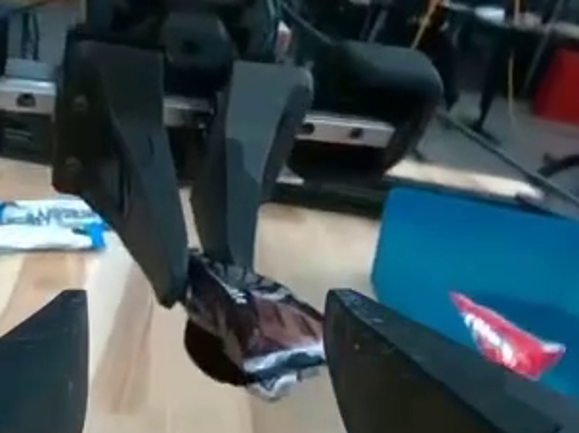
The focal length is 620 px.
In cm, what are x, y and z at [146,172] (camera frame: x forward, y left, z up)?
(16.9, 4.0, 1.2)

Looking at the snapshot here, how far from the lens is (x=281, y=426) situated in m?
0.315

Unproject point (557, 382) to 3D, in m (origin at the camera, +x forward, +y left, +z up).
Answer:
(0.424, -0.162, -0.103)

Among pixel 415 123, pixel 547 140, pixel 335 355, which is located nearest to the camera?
pixel 335 355

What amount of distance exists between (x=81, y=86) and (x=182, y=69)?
4.0 centimetres

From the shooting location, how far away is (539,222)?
49.7 centimetres

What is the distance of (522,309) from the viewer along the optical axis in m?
0.503

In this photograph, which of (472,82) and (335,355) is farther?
(472,82)

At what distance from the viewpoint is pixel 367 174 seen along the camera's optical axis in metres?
0.265

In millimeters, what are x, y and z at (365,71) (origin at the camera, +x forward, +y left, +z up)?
(221, -25, 49)

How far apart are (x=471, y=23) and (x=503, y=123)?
2.452ft

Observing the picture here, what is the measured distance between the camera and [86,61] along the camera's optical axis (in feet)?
0.576

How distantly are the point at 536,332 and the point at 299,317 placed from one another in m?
0.387

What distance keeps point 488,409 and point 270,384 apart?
0.055 metres

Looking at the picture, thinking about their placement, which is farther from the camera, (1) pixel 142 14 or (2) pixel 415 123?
(2) pixel 415 123

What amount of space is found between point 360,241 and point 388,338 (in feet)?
1.482

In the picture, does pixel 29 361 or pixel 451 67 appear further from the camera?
pixel 451 67

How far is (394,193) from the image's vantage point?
472 mm

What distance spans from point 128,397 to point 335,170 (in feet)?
0.496

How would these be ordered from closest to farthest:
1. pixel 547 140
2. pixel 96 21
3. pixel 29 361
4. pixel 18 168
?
pixel 29 361 < pixel 96 21 < pixel 18 168 < pixel 547 140

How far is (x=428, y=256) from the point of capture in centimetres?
49.6

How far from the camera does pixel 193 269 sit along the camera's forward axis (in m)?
0.156

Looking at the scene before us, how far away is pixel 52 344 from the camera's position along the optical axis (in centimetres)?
7.7
